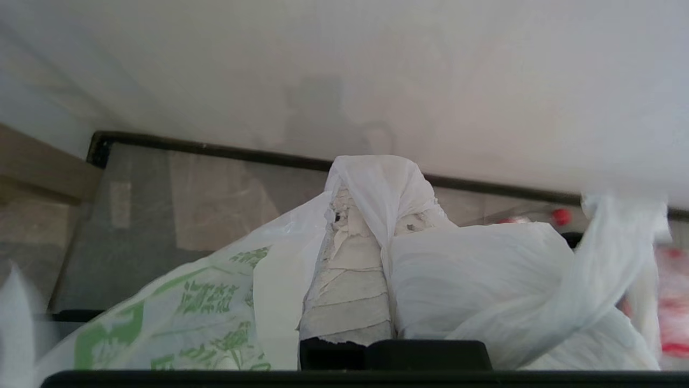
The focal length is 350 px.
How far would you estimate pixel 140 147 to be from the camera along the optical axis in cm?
74.1

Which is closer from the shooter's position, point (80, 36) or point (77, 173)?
point (80, 36)

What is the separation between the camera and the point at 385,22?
31.6 cm

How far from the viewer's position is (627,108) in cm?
39.3

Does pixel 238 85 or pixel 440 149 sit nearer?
pixel 238 85

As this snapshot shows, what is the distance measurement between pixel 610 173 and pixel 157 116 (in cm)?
78.7

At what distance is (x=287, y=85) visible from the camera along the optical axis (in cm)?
44.7

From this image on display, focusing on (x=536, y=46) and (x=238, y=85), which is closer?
(x=536, y=46)

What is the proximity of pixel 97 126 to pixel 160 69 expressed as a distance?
1.179 ft

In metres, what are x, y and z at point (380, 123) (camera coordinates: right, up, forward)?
(0.051, 0.105, 0.515)

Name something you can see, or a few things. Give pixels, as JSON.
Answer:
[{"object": "trash bag", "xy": [215, 306]}]

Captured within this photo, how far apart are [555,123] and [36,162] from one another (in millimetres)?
799

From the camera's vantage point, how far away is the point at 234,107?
0.530 metres

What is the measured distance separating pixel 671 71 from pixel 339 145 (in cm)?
43.6

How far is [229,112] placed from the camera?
0.550 m

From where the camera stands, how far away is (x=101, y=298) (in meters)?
0.665

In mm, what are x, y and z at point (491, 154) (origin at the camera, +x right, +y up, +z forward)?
(240, 66, 572)

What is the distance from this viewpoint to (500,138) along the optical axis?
1.659ft
